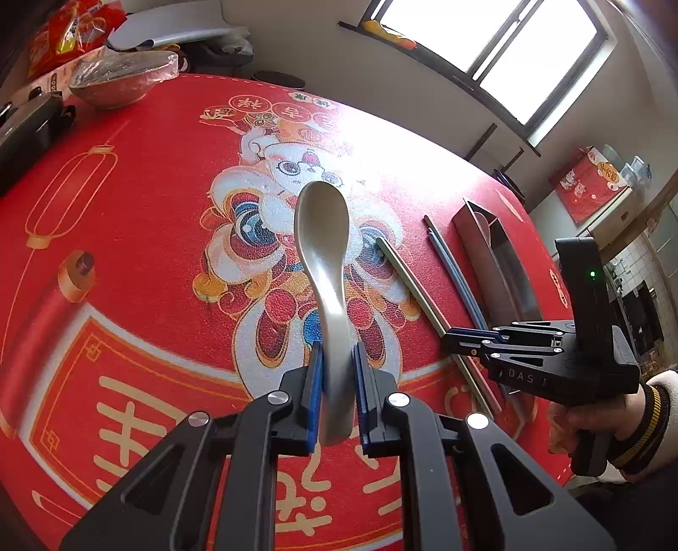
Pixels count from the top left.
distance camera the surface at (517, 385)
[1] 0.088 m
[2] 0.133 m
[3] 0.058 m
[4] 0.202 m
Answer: [2]
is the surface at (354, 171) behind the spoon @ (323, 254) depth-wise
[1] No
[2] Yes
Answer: [2]
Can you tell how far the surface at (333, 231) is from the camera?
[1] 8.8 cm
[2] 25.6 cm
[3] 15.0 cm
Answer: [3]
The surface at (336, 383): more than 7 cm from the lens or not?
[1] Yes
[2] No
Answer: [1]
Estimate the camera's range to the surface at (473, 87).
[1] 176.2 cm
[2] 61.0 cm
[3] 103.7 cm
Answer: [3]
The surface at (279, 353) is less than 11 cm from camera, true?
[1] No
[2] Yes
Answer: [1]
